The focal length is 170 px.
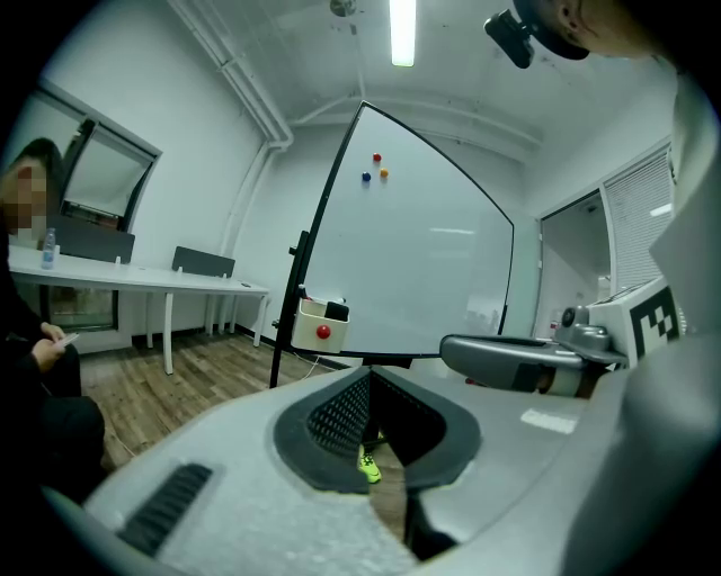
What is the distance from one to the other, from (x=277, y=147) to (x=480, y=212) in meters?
2.698

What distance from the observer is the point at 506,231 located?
2.859 feet

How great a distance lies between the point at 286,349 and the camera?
1.394ft

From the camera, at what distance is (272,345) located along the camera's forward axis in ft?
6.747

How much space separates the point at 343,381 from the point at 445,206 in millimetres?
743

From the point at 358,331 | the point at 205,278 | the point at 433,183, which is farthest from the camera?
the point at 205,278

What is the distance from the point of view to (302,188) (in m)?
1.986

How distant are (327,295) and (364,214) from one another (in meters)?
0.264

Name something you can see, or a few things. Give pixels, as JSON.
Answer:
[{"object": "green shoe", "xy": [367, 466]}]

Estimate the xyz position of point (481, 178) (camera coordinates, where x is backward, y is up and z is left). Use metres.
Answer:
(-1.730, 1.395, -1.528)

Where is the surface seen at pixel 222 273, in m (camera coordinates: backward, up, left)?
(-1.768, 0.142, 1.774)

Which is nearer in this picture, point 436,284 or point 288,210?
point 436,284

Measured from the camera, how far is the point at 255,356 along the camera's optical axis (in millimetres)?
1697

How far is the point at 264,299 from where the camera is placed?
2006 mm

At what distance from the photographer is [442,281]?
0.639 m

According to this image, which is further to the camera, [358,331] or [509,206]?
[509,206]

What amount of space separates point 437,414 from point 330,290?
0.433 metres

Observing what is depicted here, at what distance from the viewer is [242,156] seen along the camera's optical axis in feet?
5.086
